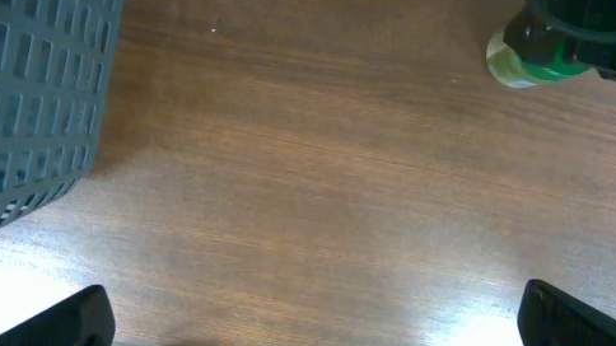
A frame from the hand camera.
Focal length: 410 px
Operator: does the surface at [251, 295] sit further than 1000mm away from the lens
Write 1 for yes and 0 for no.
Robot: 0
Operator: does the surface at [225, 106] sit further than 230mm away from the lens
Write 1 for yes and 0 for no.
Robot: 1
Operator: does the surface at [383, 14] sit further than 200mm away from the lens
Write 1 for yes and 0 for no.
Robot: 1
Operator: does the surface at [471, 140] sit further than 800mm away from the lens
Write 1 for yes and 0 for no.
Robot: 0
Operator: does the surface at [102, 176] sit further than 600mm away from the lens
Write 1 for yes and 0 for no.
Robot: 0
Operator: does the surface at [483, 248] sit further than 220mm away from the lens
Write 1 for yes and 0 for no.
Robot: 1
